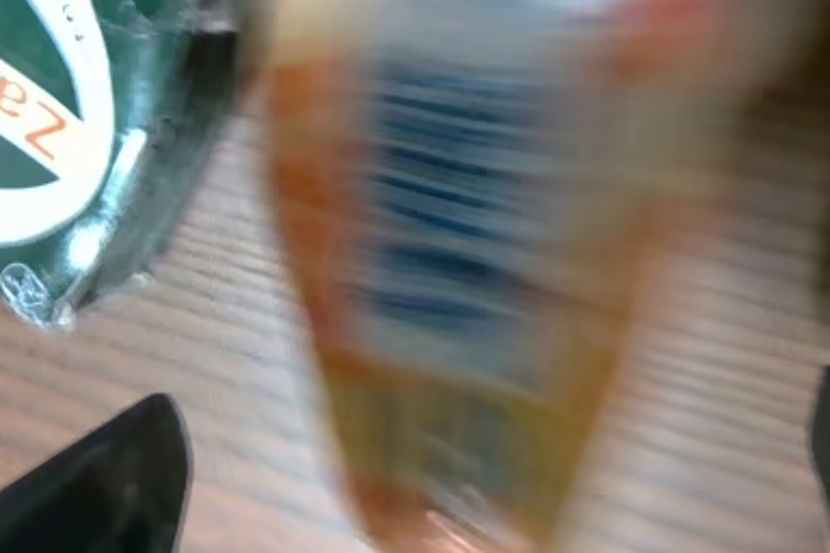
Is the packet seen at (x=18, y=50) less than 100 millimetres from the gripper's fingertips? yes
